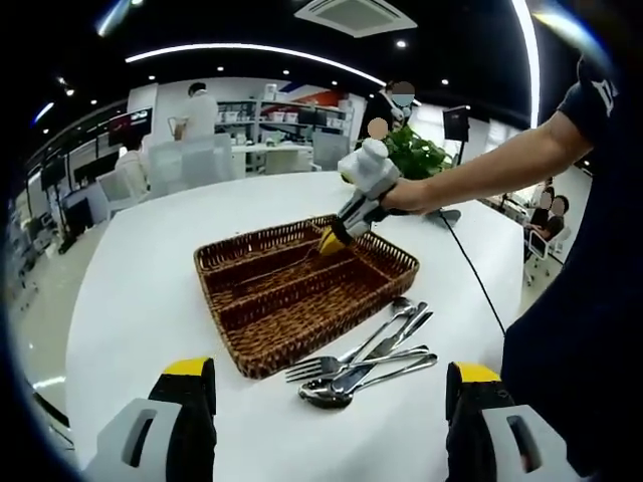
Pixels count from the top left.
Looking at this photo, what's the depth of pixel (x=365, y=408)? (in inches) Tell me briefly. The depth is 7.7 inches.
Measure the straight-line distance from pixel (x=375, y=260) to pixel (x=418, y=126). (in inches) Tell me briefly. Roughly 221.0 inches.
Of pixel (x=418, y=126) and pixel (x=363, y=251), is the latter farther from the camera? Nope
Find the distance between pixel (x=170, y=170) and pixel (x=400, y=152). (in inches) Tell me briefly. Best guess: 41.1 inches.
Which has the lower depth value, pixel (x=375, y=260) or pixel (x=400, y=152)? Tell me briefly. It's pixel (x=375, y=260).
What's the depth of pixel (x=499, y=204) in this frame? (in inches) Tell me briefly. Roughly 93.4 inches.
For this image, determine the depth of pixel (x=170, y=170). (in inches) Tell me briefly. Estimated at 29.3 inches.
